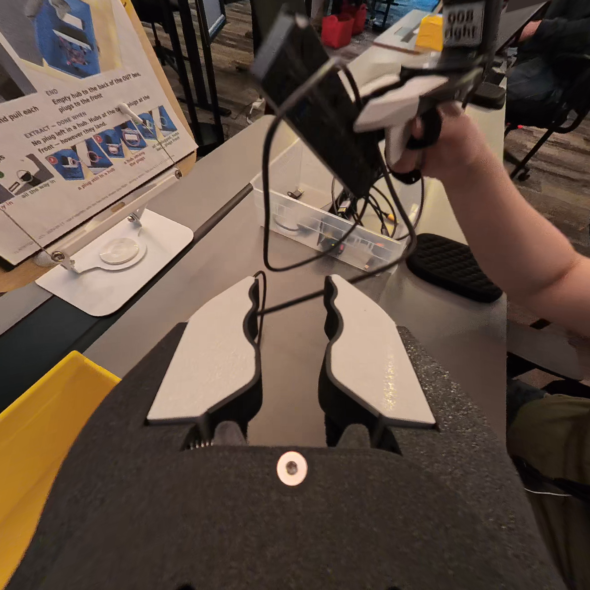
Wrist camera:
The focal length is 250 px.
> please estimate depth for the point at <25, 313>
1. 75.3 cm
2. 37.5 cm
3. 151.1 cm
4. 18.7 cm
2
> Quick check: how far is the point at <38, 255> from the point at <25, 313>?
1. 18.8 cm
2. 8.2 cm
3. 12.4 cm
1
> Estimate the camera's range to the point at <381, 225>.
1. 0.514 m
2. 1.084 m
1
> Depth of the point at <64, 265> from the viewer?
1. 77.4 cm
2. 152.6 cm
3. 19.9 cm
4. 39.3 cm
4
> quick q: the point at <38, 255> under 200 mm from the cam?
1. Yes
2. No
2
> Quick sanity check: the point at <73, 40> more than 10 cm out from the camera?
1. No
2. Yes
2
